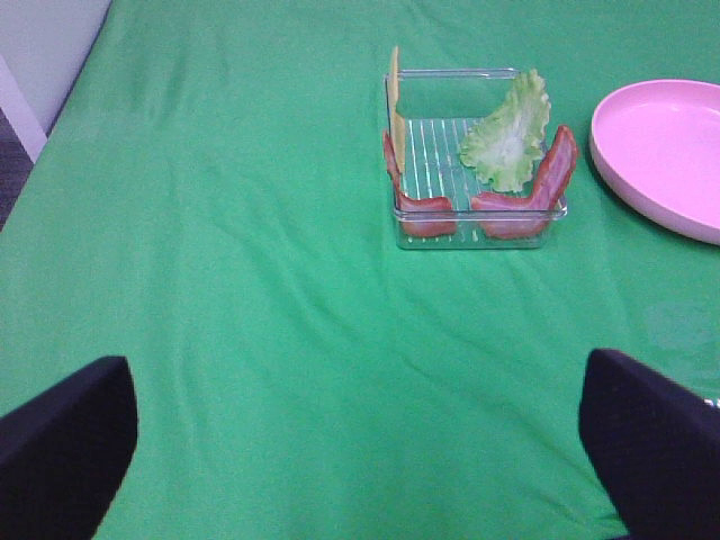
Q1. How far is the lettuce from the end effector fingertips in cm?
A1. It measures 44.5 cm.

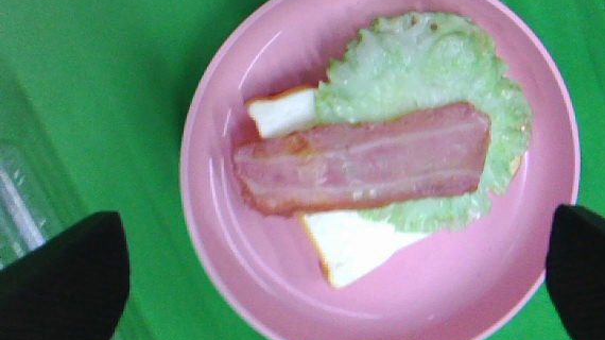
Q2. How far is the lettuce from the end effector fingertips in cm?
A2. It measures 15.8 cm.

